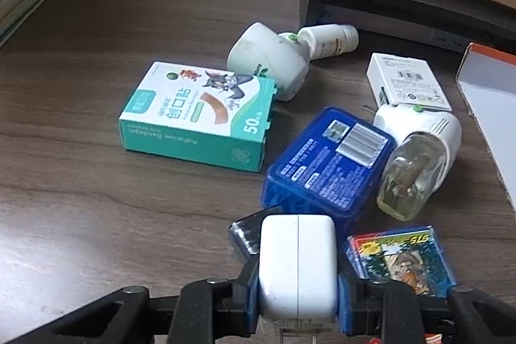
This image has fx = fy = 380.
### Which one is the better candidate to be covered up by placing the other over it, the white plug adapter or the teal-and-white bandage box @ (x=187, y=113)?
the white plug adapter

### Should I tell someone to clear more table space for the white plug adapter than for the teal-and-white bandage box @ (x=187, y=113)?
no

